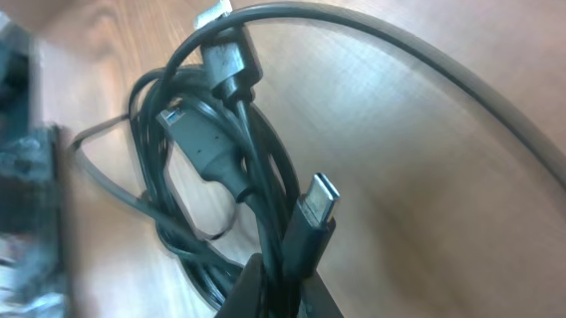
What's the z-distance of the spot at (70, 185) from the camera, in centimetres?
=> 40.3 cm
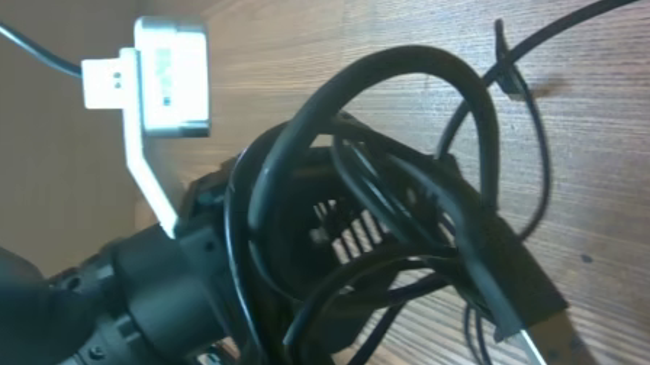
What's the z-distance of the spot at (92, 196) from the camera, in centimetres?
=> 88.4 cm
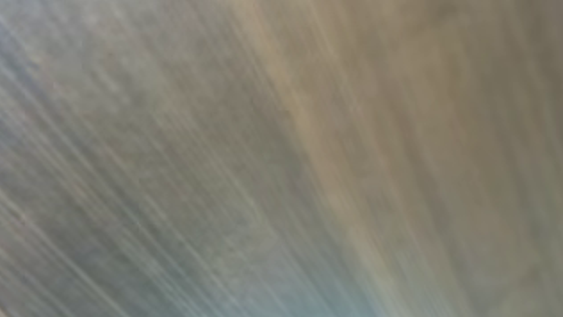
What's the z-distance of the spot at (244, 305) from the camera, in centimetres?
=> 25.1 cm
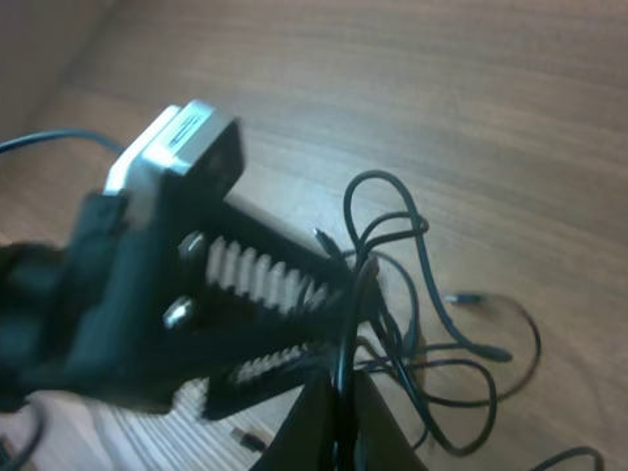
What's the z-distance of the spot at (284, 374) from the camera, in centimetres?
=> 20.9 cm
